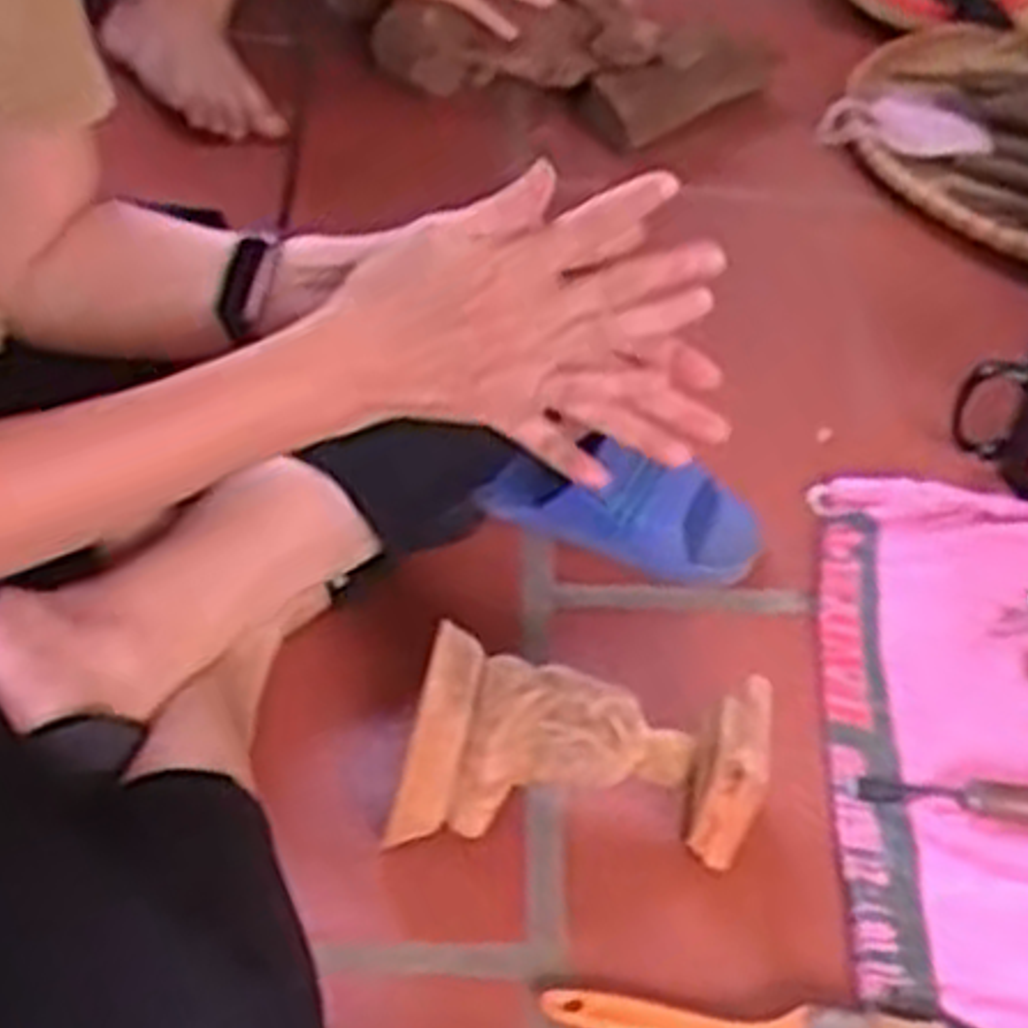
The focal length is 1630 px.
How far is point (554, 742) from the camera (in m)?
0.772
